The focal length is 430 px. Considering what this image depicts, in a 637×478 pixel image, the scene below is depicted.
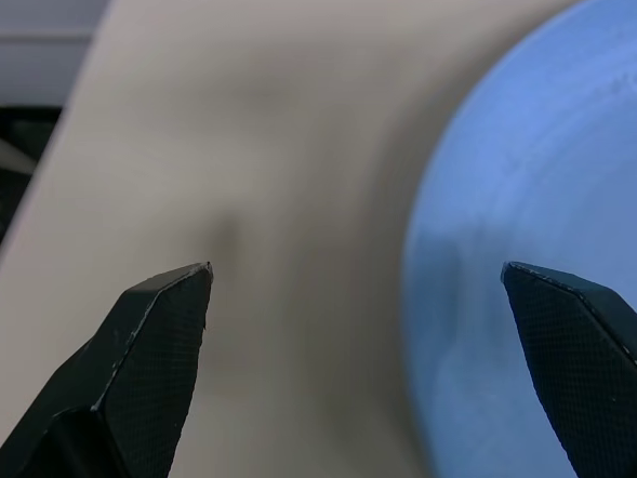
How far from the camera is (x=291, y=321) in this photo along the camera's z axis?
0.407ft

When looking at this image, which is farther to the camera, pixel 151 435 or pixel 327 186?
pixel 327 186

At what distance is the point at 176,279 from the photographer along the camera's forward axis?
8.4 cm

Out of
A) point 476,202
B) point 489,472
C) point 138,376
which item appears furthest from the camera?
point 476,202

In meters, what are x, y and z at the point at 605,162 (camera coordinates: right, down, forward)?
(0.086, -0.023, 0.126)

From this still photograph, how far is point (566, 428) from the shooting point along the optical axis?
7.7 cm

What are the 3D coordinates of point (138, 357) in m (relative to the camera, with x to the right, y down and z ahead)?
(-0.028, 0.018, 0.066)

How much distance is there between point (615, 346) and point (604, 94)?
0.101 metres

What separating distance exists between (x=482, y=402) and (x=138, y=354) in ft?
0.271

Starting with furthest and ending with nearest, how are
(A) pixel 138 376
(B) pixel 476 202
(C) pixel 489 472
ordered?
(B) pixel 476 202, (C) pixel 489 472, (A) pixel 138 376

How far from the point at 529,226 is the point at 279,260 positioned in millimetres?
75

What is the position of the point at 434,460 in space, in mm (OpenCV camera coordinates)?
(27, 52, 98)

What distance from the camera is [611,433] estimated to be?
0.065 m

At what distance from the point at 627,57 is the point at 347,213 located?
0.098 metres

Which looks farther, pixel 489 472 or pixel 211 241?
pixel 211 241

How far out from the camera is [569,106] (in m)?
0.130

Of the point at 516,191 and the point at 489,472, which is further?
the point at 516,191

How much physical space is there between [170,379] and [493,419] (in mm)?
78

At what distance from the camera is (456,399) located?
10.4cm

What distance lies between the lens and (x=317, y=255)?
0.435 ft

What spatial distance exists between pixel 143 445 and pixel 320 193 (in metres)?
0.093

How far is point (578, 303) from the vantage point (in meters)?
0.074

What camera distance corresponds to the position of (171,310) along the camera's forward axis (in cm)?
7.9
